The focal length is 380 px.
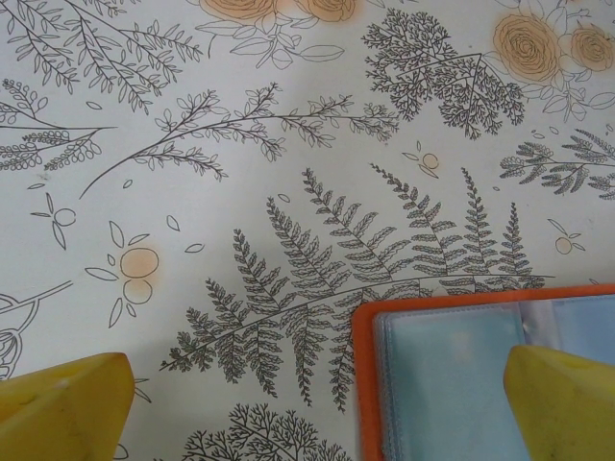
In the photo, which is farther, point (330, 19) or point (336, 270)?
point (330, 19)

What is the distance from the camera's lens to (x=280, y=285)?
141 millimetres

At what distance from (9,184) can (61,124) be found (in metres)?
0.03

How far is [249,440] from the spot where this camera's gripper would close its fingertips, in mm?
56

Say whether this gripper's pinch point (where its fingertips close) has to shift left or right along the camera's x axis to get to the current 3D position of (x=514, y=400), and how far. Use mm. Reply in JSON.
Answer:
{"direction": "right", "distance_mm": 48}

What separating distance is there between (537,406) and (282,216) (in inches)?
3.93

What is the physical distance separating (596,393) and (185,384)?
115mm

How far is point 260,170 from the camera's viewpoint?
0.15 m

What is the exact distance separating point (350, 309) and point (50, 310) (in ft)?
0.34

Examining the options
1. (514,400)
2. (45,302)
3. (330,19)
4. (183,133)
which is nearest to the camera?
(514,400)

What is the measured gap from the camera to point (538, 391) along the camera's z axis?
8.1 centimetres

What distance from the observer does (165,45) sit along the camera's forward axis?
0.500ft

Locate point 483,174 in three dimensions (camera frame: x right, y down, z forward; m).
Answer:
(0.079, -0.026, 0.170)

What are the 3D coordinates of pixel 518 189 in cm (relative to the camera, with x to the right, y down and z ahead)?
(9.6, -1.9, 17.2)

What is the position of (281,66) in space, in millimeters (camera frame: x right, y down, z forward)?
(-13, -71, 161)

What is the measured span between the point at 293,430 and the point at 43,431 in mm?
85

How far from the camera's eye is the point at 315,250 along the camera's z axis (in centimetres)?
14.7

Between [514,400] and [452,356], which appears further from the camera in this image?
[452,356]

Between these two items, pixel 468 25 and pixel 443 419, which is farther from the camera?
pixel 468 25

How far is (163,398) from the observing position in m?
0.12

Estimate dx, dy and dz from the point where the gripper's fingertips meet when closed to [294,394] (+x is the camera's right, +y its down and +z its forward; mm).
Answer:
(-8, 24, 40)

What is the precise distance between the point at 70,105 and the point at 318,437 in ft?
0.50

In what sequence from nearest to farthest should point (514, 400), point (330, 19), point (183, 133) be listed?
point (514, 400) < point (183, 133) < point (330, 19)

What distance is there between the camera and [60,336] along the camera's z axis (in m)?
0.12

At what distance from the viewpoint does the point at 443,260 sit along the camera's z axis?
0.514 feet

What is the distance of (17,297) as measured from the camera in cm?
12.3

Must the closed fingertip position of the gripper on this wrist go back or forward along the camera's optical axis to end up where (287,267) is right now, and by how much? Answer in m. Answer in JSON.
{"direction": "forward", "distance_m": 0.049}
